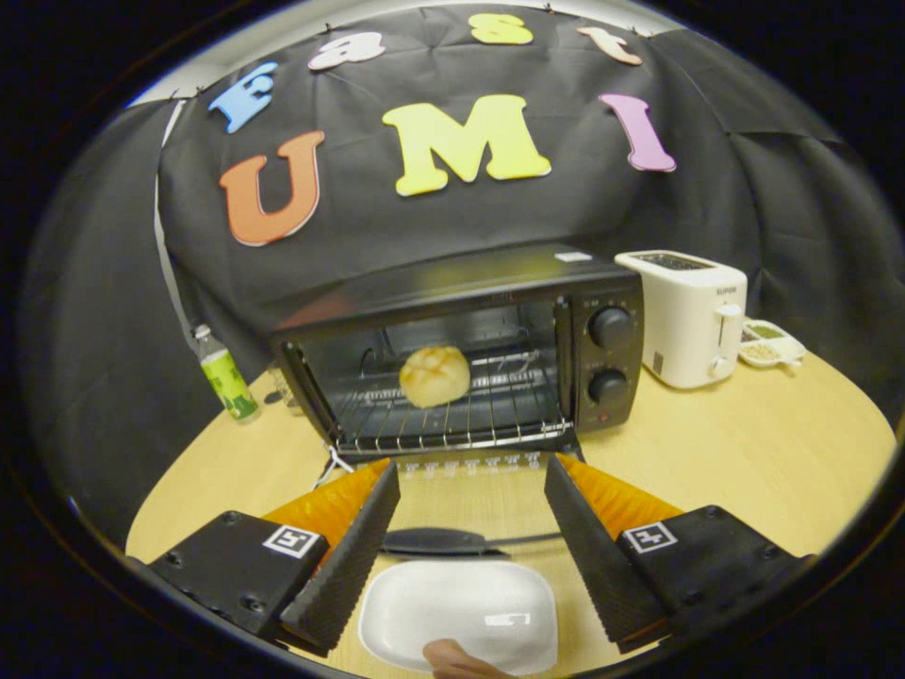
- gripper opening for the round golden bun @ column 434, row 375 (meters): 0.067
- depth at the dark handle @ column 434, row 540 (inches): 6.9
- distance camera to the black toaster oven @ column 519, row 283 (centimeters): 21.5
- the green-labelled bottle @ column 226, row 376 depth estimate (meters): 0.390
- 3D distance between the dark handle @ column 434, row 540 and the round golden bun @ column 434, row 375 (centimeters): 16.1
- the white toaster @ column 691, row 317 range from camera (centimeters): 26.6
